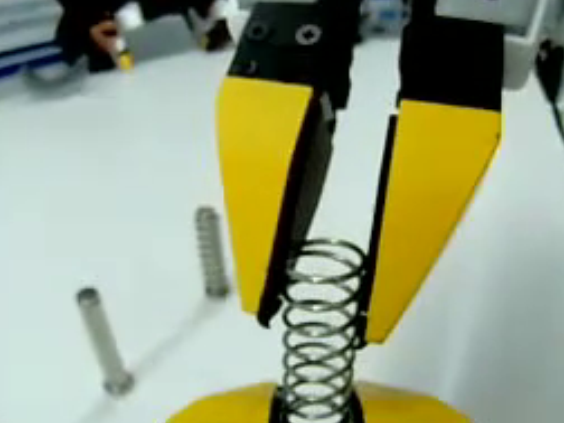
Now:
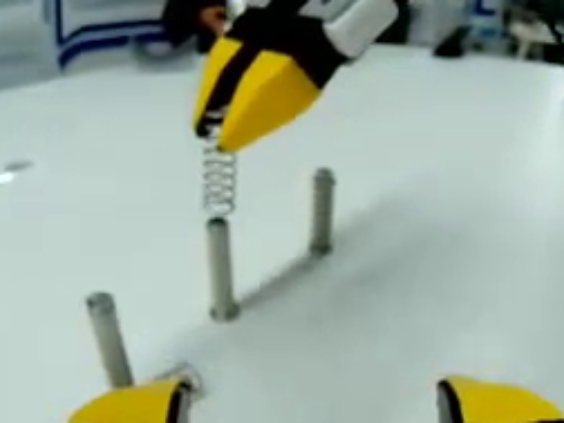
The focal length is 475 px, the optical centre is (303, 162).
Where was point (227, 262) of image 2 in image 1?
[106, 334]
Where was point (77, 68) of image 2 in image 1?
out of view
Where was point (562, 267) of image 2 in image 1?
[488, 272]
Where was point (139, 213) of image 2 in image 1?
[29, 271]
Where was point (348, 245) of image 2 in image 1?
hidden
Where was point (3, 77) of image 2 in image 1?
out of view
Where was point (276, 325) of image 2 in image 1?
[176, 391]
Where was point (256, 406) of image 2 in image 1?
out of view
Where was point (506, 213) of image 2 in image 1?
hidden
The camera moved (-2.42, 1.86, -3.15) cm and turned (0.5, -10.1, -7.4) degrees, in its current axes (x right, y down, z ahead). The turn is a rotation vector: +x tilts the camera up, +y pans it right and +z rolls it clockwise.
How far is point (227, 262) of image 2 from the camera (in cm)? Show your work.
Match in image 1: (106, 334)
Lens distortion: too large to triangulate
Depth: about 23.9 cm
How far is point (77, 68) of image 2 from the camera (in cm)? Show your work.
Match in image 1: out of view, so can't triangulate
Depth: about 218.9 cm
